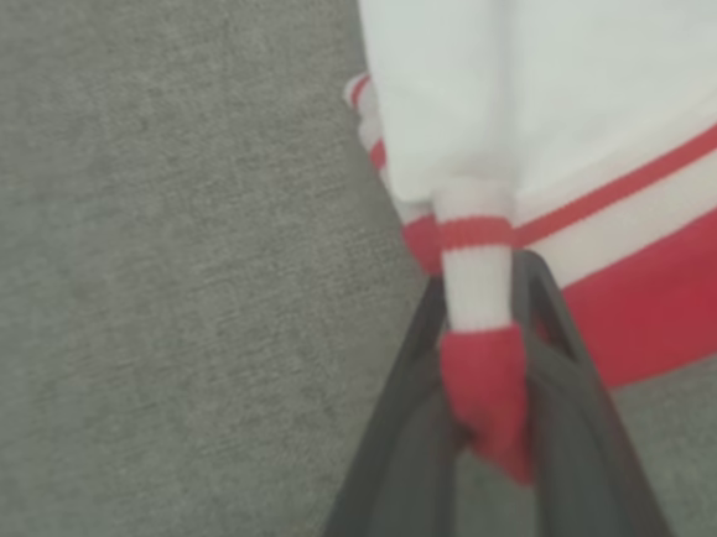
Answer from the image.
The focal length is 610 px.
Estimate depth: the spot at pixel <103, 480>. Approx. 121 mm.
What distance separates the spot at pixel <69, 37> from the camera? Approx. 128 mm.
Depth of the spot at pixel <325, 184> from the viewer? Approx. 114 mm.
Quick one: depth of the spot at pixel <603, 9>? Approx. 98 mm.
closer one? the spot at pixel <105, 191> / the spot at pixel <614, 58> The spot at pixel <614, 58>.
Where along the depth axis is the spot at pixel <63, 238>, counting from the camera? Approx. 124 mm.
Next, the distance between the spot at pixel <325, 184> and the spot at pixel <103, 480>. Approx. 65 mm.
